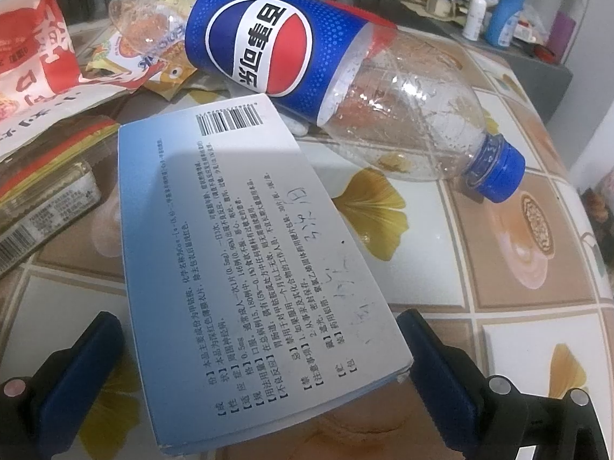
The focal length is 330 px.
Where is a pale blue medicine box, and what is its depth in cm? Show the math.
Position in the image: (246, 260)
Endpoints: (128, 299), (350, 233)
Apparent span = √((350 − 128)² + (299 − 233)²) = 232 px
Actual span ≈ 7.1 cm
Distance from the camera = focal length × actual span / apparent span = 330 × 7.1 / 232 = 10.1 cm
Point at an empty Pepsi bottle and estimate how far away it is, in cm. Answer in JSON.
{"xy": [305, 62], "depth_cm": 13.2}
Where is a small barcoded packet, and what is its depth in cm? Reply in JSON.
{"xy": [36, 223], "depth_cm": 12.9}
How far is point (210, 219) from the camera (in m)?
0.11
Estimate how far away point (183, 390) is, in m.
0.08
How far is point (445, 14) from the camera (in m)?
0.59
